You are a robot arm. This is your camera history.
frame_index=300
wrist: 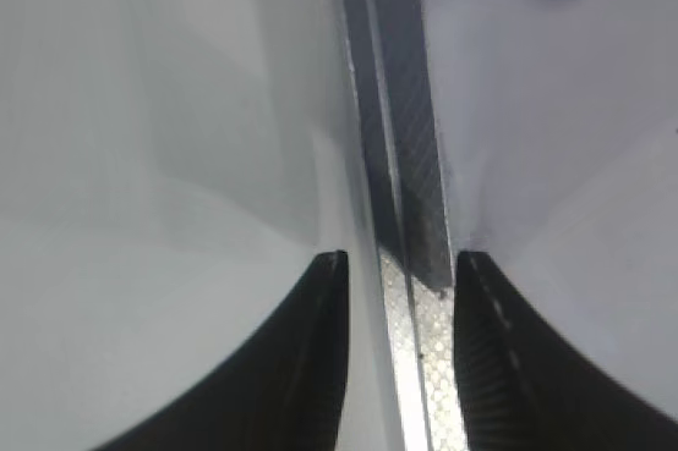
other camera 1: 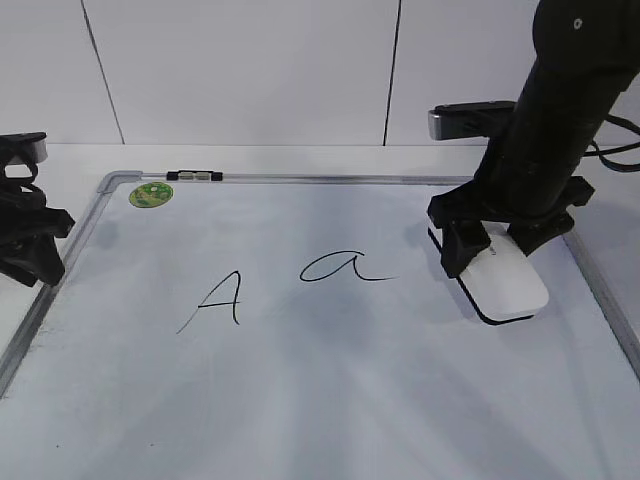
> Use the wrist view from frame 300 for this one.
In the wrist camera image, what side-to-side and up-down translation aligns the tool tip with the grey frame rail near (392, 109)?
0.2 cm left, 3.4 cm up
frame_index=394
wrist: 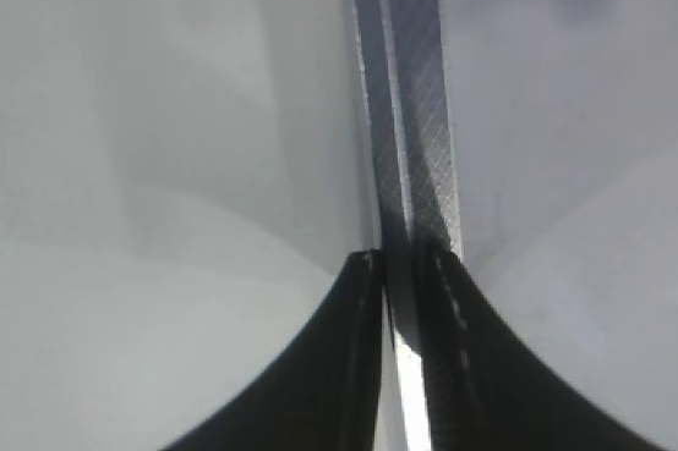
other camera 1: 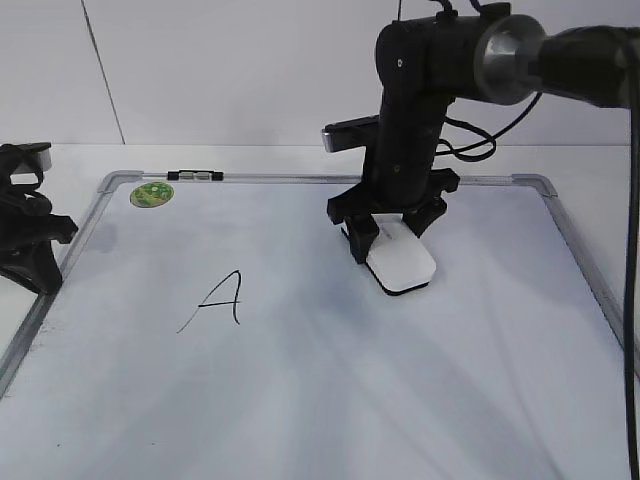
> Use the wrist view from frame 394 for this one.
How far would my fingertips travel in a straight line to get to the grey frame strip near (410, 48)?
4.9 cm
